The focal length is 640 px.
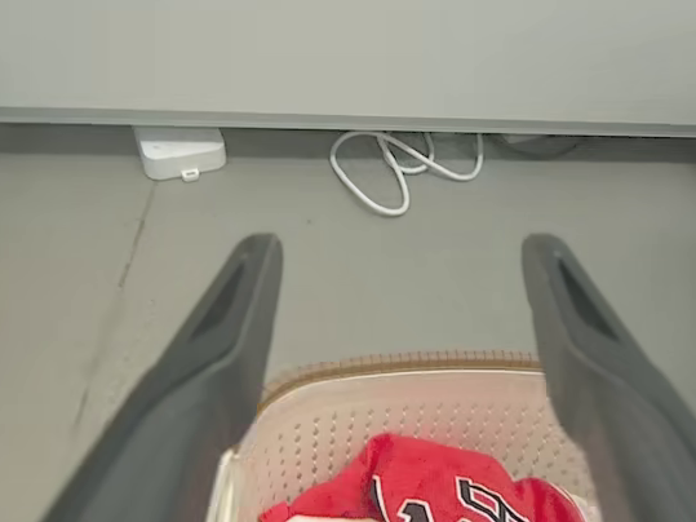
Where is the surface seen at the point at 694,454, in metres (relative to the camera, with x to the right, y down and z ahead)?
(0.036, 0.020, 0.063)

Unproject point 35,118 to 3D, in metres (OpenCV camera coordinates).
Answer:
(-0.342, -0.158, 0.721)

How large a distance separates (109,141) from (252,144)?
17.2cm

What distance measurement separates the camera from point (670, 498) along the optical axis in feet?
0.196

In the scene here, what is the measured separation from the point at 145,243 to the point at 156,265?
0.035 metres

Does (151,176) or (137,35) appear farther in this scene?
(151,176)

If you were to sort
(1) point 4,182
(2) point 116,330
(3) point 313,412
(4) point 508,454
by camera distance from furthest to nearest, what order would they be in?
(1) point 4,182, (2) point 116,330, (4) point 508,454, (3) point 313,412

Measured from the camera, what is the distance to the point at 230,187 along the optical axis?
0.762 meters

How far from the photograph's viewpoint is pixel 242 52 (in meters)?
0.669

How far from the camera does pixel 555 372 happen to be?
0.086 m

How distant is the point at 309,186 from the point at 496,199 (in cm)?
23.2

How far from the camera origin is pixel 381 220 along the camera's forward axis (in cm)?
74.1

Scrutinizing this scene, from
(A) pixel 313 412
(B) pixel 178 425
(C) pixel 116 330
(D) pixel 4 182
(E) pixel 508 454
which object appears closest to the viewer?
(B) pixel 178 425

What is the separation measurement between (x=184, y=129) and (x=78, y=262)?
19.6cm

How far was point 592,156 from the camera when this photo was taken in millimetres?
841

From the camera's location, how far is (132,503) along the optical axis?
66 millimetres

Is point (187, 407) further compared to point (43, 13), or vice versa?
point (43, 13)

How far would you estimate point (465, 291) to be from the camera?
0.675 meters

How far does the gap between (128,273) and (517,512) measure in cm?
44.2

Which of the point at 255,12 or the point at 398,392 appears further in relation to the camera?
the point at 255,12

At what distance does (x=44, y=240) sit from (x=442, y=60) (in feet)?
1.524

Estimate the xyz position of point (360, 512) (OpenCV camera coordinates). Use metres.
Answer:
(0.010, 0.177, 0.464)

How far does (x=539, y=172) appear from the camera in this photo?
2.663ft
